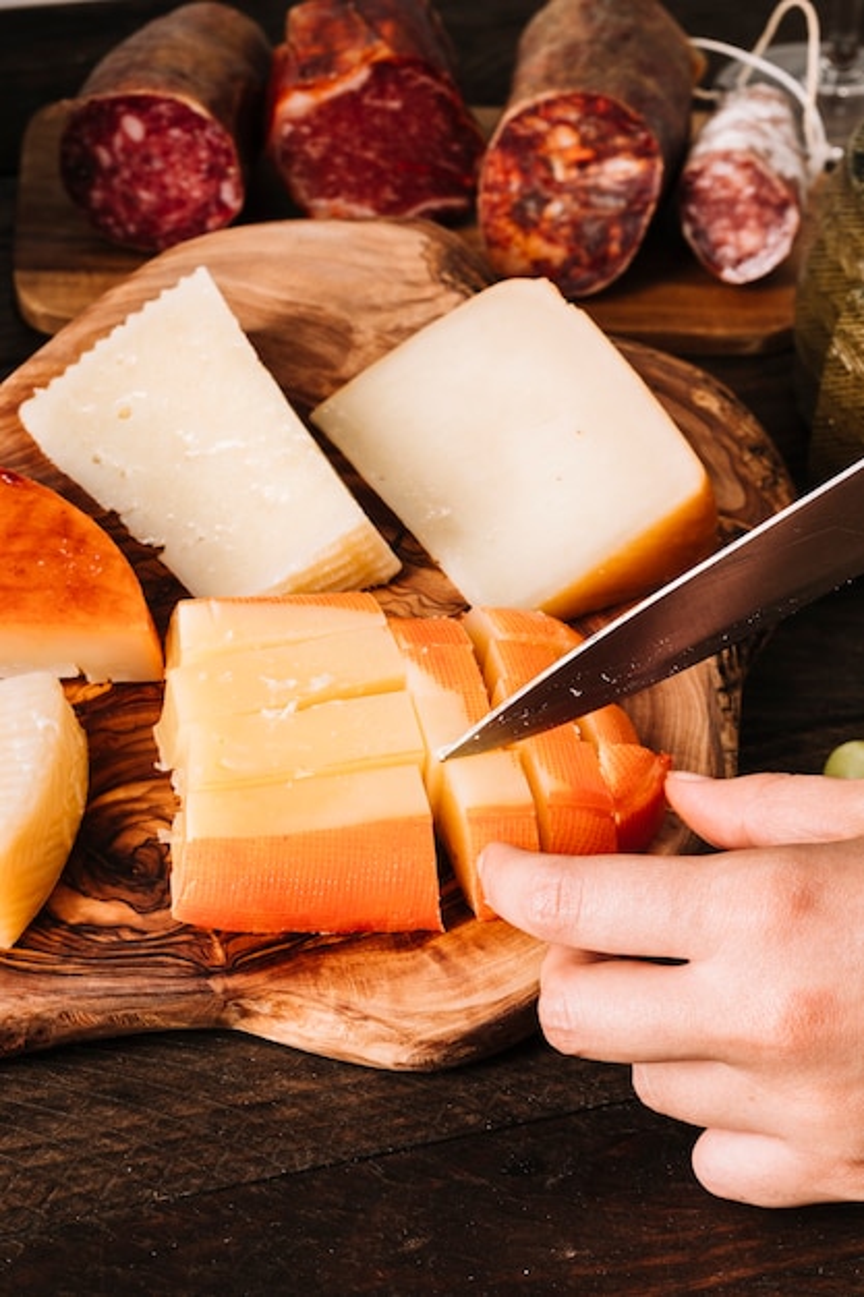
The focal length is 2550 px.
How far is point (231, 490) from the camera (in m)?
0.614
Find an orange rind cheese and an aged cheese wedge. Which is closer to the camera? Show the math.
Orange rind cheese: pixel (371, 765), depth ~ 54.8 cm
Aged cheese wedge: pixel (525, 454), depth ~ 62.4 cm
Compare the depths: 54.8 < 62.4
Closer: orange rind cheese
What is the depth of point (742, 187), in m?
0.692
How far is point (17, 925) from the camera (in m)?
0.542
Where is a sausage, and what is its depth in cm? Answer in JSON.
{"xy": [744, 185], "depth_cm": 69.1}
